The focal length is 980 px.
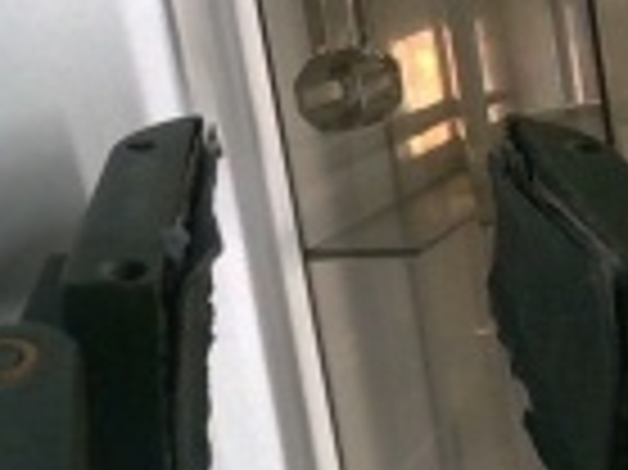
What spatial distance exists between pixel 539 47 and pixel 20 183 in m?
0.08

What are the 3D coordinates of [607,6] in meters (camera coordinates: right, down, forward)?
(0.042, -0.033, 0.141)

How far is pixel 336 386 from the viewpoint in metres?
0.15

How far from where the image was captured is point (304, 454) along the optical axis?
0.15 m

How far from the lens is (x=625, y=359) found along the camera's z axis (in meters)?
0.08

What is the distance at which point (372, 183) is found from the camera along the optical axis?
0.527 ft

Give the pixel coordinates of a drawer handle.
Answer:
(332, 11)

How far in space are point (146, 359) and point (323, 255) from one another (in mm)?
80

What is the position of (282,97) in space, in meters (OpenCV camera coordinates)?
(-0.005, -0.021, 0.144)

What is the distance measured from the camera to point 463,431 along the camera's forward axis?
6.93 inches

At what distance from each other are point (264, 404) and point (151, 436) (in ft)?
0.21

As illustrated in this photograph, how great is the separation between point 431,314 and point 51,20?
90 mm

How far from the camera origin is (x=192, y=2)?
0.13 m

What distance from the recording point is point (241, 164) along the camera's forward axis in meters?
0.14

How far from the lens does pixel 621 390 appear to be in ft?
0.25
